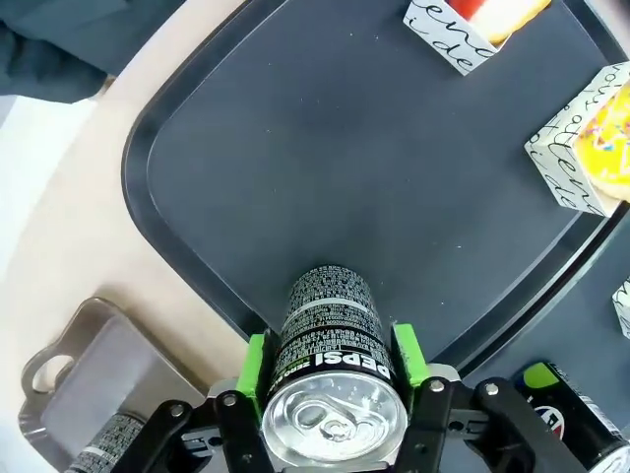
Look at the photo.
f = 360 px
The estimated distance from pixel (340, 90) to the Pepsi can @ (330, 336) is 5.7 inches.
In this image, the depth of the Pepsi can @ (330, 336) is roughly 4.7 inches.
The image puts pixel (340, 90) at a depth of 7.7 inches.
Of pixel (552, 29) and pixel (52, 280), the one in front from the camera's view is pixel (552, 29).
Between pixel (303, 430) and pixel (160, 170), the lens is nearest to pixel (303, 430).
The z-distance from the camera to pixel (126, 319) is 9.1 inches.
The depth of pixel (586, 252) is 8.1 inches.
